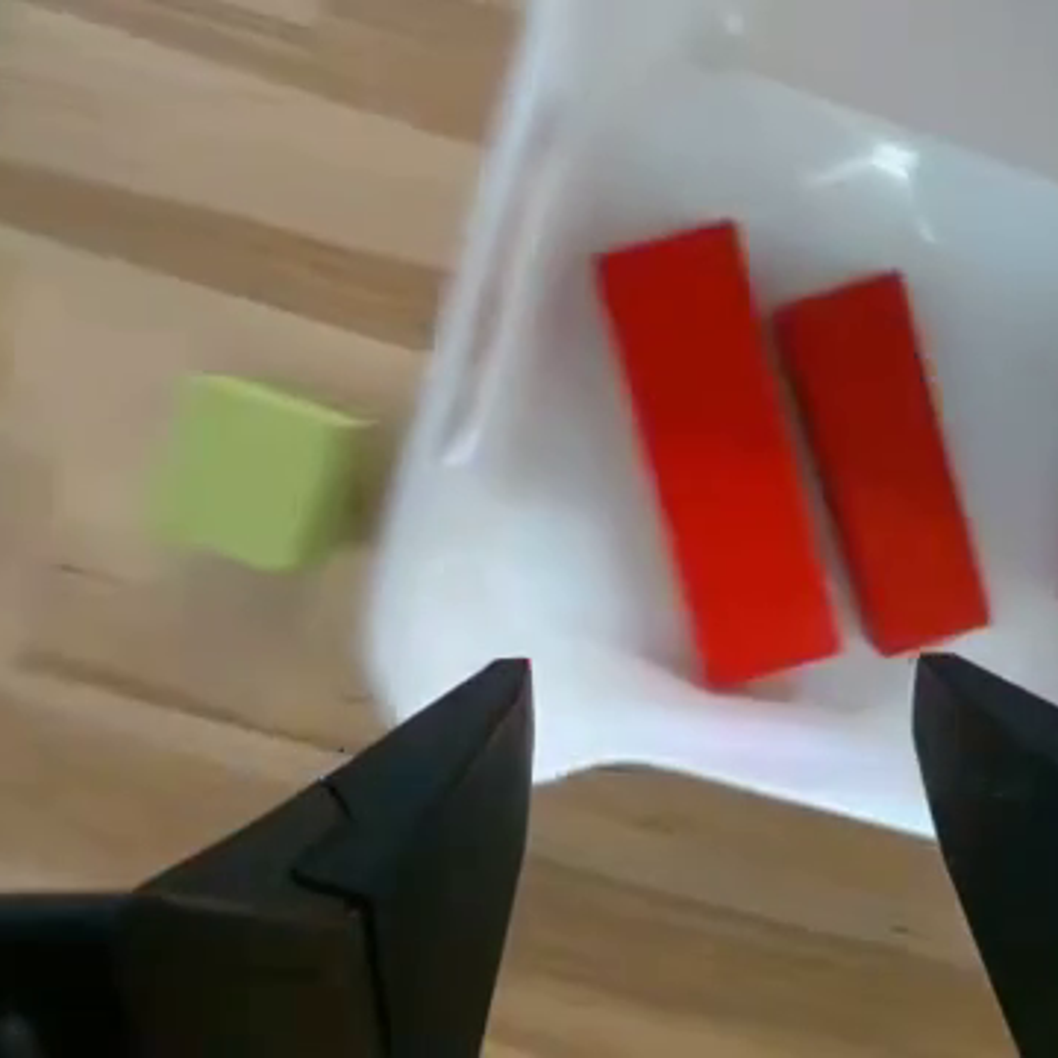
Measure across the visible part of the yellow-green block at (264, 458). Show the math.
True size ≈ 3.3 cm
Opposite edges: (235, 558), (283, 394)
Apparent size = √((283 - 235)² + (558 - 394)²) = 171 px
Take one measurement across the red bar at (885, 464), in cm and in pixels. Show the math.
True size ≈ 2.7 cm
Opposite edges: (823, 481), (945, 449)
Apparent size = √((945 - 823)² + (481 - 449)²) = 126 px
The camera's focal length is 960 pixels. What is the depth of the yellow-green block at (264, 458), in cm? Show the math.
Distance = focal length × true size / apparent size = 960 × 3.3 / 171 = 18.5 cm
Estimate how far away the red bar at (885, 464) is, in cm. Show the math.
Distance = focal length × true size / apparent size = 960 × 2.7 / 126 = 20.6 cm
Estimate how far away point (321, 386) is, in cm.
21.2
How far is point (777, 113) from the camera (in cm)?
20.6
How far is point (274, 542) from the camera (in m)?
0.182
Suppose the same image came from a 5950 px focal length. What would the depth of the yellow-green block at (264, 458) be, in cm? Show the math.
Distance = focal length × true size / apparent size = 5950 × 3.3 / 171 = 114.8 cm
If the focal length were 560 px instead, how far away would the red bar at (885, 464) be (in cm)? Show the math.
Distance = focal length × true size / apparent size = 560 × 2.7 / 126 = 12.0 cm
